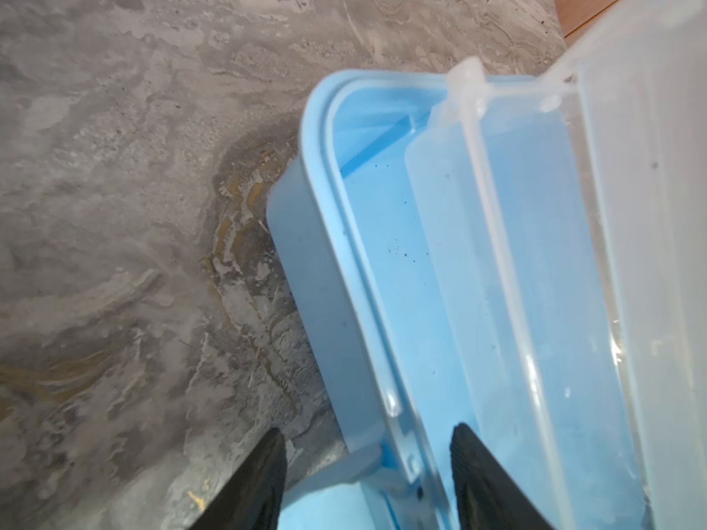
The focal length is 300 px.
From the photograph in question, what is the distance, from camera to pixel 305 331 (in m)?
0.152

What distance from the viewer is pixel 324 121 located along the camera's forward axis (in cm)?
8.8

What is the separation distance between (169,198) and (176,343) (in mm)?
57

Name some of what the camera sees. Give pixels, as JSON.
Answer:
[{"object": "clear inner tray", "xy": [502, 275]}]

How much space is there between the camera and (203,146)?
0.140m

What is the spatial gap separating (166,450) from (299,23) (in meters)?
0.210

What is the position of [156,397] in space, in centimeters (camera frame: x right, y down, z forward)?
(-7.7, 4.8, 11.9)

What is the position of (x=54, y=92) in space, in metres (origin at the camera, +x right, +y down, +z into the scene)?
(-0.110, -0.059, 0.116)

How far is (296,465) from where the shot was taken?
14.2 centimetres

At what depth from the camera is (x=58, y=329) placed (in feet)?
0.354

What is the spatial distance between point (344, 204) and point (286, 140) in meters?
0.096

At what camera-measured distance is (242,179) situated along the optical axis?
14.7cm

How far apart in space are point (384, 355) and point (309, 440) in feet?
0.293

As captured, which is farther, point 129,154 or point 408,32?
point 408,32

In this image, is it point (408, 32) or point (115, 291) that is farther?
point (408, 32)

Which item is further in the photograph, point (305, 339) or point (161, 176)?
point (305, 339)

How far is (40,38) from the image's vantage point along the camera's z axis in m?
0.117

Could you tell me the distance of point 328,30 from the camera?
187 mm
